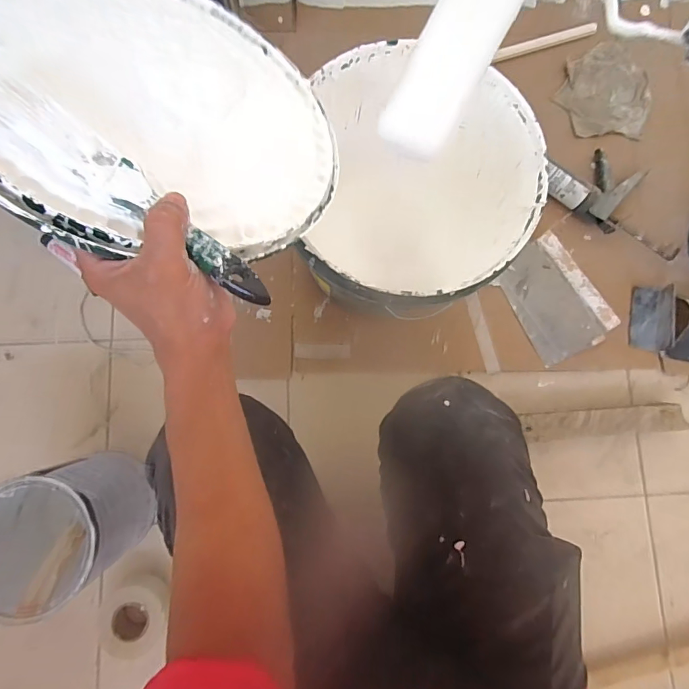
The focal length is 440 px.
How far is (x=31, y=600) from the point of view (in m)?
0.567

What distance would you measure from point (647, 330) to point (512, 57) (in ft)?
1.968

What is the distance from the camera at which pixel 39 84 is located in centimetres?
26.5

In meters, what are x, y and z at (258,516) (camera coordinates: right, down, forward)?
(-0.063, 0.122, 0.334)

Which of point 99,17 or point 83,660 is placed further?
point 83,660

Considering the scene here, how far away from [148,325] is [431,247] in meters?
0.510

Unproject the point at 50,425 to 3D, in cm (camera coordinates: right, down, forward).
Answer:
(-51.5, 13.6, 78.7)

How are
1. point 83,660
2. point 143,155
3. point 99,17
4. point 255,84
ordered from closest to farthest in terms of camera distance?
1. point 143,155
2. point 99,17
3. point 255,84
4. point 83,660

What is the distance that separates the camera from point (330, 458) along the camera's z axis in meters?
0.803

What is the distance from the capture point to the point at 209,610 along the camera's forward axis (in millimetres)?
318

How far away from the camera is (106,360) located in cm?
77.9

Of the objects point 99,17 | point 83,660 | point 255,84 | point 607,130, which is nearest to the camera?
point 99,17

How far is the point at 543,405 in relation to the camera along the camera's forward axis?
0.810 m

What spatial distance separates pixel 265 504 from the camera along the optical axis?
34.5 centimetres

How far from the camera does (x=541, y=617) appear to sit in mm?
431

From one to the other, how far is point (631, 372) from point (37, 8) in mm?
948

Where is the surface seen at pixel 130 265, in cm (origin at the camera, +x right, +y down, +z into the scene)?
(-13.2, -5.1, 27.0)

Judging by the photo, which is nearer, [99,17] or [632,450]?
[99,17]

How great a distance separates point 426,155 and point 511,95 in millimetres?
223

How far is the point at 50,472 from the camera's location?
61.9cm

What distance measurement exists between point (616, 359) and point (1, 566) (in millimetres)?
1011

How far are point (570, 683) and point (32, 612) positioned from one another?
59.7cm

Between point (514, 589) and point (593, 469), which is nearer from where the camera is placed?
point (514, 589)
